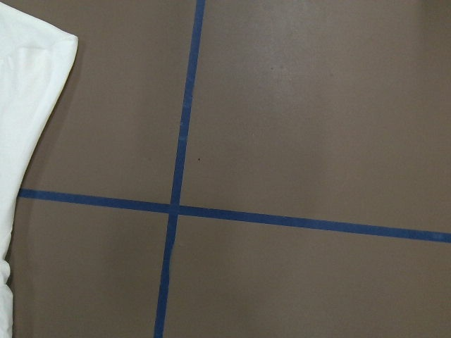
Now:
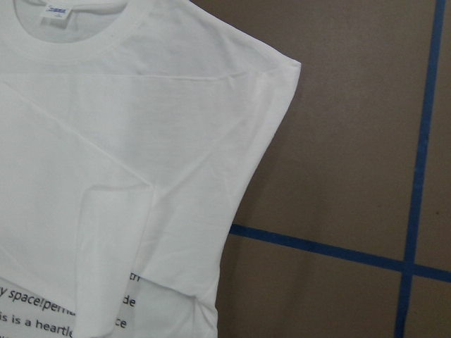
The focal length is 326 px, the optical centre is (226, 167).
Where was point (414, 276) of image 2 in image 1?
[179, 215]
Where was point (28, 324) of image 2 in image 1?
out of view
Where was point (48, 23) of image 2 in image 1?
out of view
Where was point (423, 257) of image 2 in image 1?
[186, 198]
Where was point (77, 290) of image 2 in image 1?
out of view
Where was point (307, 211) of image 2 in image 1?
[87, 171]
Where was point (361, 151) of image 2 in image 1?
[133, 112]
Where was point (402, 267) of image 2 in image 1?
[168, 209]
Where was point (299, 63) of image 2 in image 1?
[76, 37]
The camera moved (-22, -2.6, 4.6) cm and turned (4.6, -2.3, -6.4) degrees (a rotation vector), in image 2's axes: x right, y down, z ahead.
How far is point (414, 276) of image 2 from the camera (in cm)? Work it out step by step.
Match in image 1: (179, 215)
Lens distortion: small
Corrected for the turn = (179, 215) rotated by (-4.6, 2.3, 6.4) degrees = (185, 237)
Parallax in x = 185 - 414 = -229 px
Pixels from centre = 185 - 226 = -41 px
Depth = (focal length * move right - pixels from centre * move ahead) / parallax = (326 * (-22) - (-41) * 4.6) / (-229) = (-7172 - (-188.6)) / (-229) = -6983.4 / (-229) = 30.5 cm
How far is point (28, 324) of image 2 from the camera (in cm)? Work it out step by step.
Match in image 1: out of view, so can't triangulate
Depth by eye: about 31.2 cm
